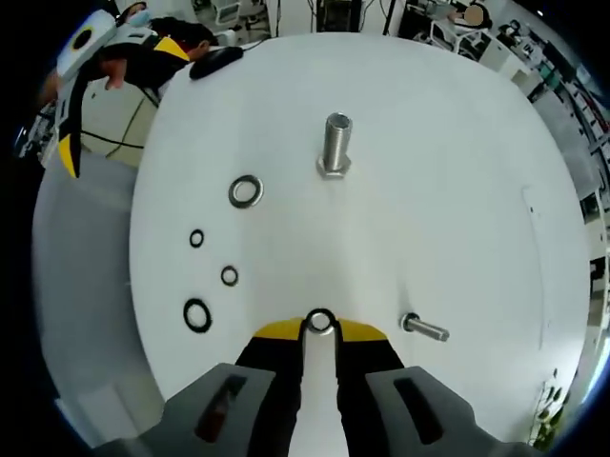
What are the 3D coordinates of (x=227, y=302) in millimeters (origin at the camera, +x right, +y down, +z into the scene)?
(-75, 62, 161)

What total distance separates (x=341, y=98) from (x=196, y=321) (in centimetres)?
30.1

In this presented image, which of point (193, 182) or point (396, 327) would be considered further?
point (193, 182)

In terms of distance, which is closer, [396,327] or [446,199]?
[396,327]

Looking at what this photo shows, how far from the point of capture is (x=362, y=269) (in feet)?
0.544

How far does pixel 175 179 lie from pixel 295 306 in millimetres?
195

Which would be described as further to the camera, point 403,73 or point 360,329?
point 403,73

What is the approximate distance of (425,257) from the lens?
0.546 feet

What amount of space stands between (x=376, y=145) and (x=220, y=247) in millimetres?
190

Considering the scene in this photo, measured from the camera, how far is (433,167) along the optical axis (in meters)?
0.190

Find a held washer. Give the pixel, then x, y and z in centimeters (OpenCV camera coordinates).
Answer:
(319, 312), at (0.5, 5.2, 12.4)

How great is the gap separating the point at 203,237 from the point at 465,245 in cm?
26.6

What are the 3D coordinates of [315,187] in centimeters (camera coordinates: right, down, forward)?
(0.3, -4.3, 18.5)

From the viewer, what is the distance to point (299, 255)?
0.557ft

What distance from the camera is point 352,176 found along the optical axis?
18.7cm

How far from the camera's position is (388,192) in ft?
0.598

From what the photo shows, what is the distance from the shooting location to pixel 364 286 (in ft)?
0.533

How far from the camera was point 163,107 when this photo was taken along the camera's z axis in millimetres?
234
